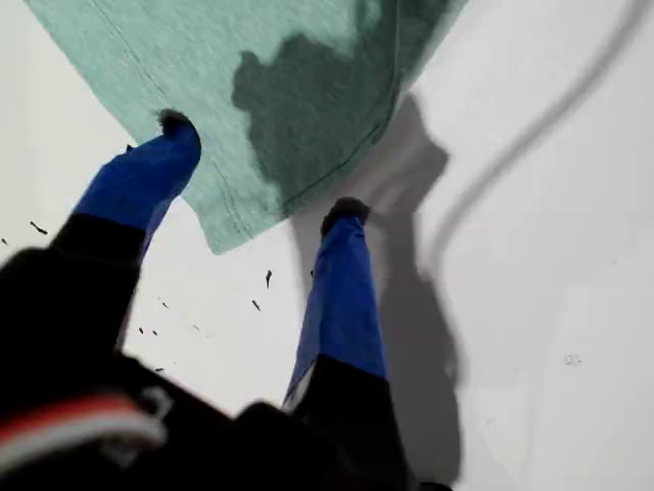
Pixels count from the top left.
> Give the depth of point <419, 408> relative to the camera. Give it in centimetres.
20.6 cm
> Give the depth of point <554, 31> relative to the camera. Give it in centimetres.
13.2 cm
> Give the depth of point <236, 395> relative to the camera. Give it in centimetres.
24.2 cm
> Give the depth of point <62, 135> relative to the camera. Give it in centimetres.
20.3 cm
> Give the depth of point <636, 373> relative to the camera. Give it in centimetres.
16.8 cm
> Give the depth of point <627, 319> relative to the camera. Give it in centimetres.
16.1 cm
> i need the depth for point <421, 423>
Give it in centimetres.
21.0 cm
